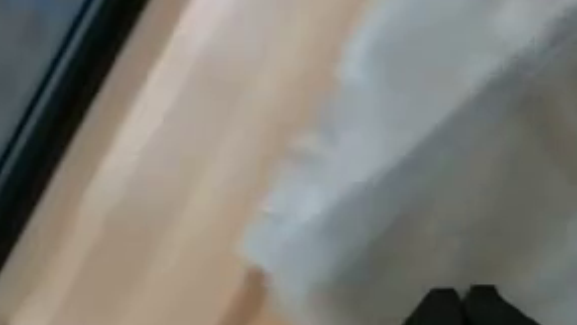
**Which is at less depth: pixel (126,315) or pixel (89,39)? Tell me briefly.**
The closer one is pixel (126,315).

**What is the distance between pixel (525,309) and pixel (561,299), measured point to point? Roughly is fine. Tell me briefly.**
Straight line: 10 millimetres.

**what is distance between pixel (138,243) and pixel (73,176)
Roughly is fine. Tell me briefly.**
About 64 millimetres.

**Check which of pixel (138,243) and pixel (525,309) is farther from the camera. Tell me briefly.**
It would be pixel (138,243).

**camera to pixel (561,299) distance pls
Roughly is fine. Tell me briefly.**
It's about 158 millimetres away.

**What's the camera's distance to pixel (216,257)? Roughly is fine. Tell me briefly.**
Depth: 244 millimetres.

**distance from camera to pixel (73,176)? Roughly is fine. Tell me briefly.**
319 millimetres.

**Pixel (126,315) to pixel (89,39), how far? Roughly is fine. Tell me briefly.**
approx 135 millimetres

